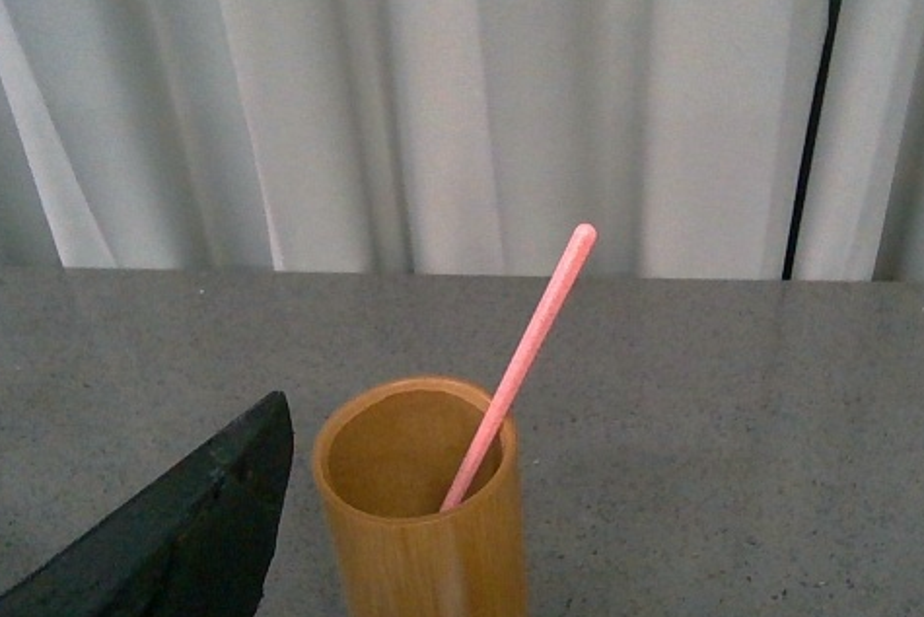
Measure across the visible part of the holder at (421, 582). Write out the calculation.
Real size ≈ 7.4 cm
Edges: (334, 545), (522, 533)
Size in the image = √((522 − 334)² + (545 − 533)²) = 188 px
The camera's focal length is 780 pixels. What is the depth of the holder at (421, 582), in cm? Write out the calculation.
Depth = focal length × real size ÷ size in the image = 780 × 7.4 ÷ 188 = 30.7 cm
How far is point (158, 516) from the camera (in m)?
0.07
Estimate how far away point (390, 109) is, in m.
0.63
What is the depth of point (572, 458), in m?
0.48
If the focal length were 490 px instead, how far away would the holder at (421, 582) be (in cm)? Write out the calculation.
Depth = focal length × real size ÷ size in the image = 490 × 7.4 ÷ 188 = 19.3 cm
